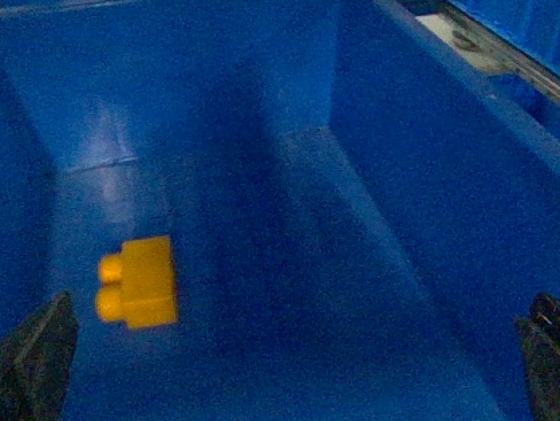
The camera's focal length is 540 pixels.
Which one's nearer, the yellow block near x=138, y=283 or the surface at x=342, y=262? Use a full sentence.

Looking at the yellow block near x=138, y=283 and the surface at x=342, y=262, the camera sits closer to the yellow block near x=138, y=283.

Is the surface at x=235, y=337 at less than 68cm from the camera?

Yes.

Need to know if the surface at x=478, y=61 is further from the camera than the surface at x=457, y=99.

Yes.

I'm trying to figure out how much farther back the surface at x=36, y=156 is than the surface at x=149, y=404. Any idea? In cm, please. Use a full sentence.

The extra depth of the surface at x=36, y=156 over the surface at x=149, y=404 is 15cm.

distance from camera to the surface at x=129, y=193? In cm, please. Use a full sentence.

Relative to the camera, the surface at x=129, y=193 sits at a depth of 53cm.

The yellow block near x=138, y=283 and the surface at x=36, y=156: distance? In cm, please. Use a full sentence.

The direct distance between the yellow block near x=138, y=283 and the surface at x=36, y=156 works out to 21cm.

